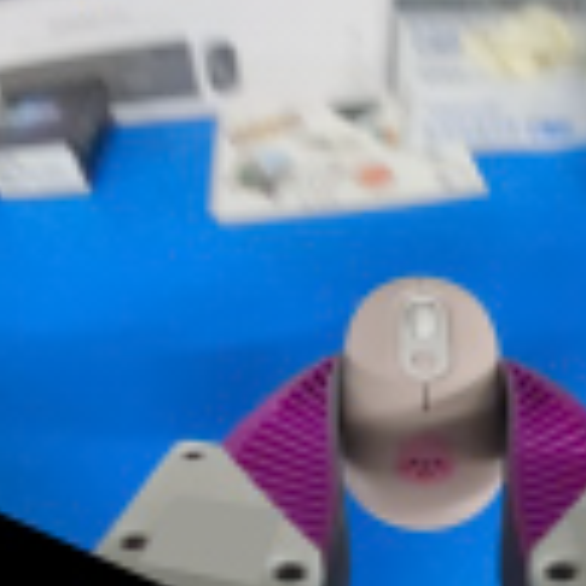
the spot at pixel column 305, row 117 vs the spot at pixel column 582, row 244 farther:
the spot at pixel column 305, row 117
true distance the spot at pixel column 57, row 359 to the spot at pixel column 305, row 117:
29.5 centimeters
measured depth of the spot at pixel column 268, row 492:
10.1 centimeters
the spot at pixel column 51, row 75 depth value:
43.5 centimeters
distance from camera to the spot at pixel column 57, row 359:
33.9 centimeters
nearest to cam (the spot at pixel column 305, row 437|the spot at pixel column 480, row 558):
the spot at pixel column 305, row 437
